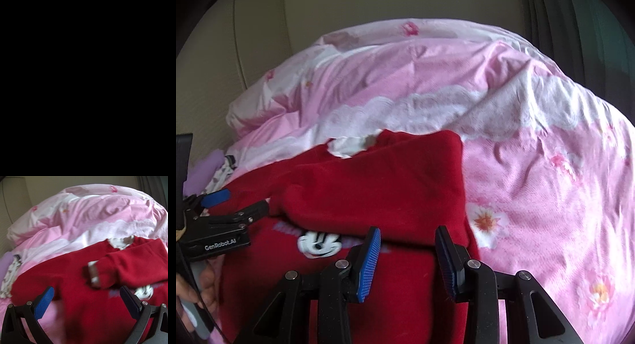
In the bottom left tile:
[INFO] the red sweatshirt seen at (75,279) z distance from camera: 7.3 in.
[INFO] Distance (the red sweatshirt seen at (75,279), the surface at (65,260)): 3.1 in.
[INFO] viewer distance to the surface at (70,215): 15.4 in.
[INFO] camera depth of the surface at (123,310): 4.5 in.
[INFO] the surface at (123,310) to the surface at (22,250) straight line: 21.6 in.
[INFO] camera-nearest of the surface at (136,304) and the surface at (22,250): The surface at (136,304).
